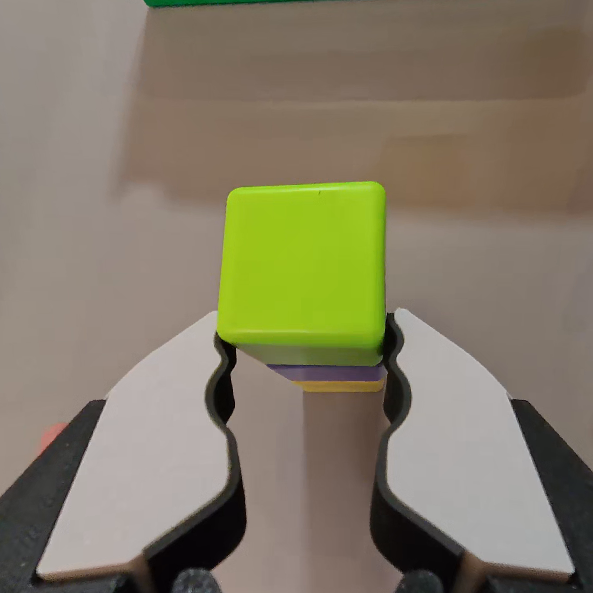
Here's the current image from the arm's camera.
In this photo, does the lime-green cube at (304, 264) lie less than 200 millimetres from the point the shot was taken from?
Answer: yes
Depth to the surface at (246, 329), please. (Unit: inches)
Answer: ~4.5 inches
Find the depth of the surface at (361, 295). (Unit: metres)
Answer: ~0.110 metres
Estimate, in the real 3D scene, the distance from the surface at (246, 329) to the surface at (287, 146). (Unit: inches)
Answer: ~7.3 inches
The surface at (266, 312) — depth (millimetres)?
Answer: ~114 millimetres
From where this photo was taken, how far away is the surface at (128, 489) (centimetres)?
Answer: ~7.1 centimetres
